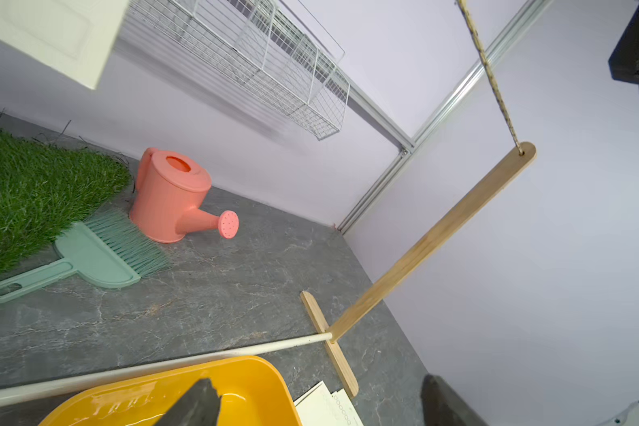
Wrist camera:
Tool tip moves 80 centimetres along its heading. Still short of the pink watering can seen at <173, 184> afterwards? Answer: No.
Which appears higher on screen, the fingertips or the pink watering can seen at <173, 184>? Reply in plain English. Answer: In the image, the pink watering can seen at <173, 184> appears higher than the fingertips.
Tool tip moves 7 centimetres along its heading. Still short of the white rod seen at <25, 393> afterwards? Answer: Yes.
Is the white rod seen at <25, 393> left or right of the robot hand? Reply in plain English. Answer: Left!
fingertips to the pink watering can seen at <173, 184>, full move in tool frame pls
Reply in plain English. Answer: Shift 21.3 centimetres left, 3.0 centimetres down and 34.5 centimetres forward.
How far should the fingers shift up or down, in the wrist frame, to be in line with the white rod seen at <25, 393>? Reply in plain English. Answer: 14.1 centimetres down.
